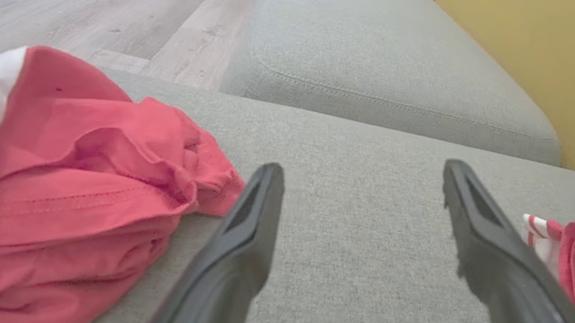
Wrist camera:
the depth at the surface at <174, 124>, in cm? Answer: 23.4
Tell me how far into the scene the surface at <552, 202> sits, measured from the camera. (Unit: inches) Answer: 13.6
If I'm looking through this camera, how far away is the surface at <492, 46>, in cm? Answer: 97.2
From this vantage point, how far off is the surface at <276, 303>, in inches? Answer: 8.4
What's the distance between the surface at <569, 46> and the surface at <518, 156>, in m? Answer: 0.289
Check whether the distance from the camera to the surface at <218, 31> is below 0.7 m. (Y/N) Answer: N
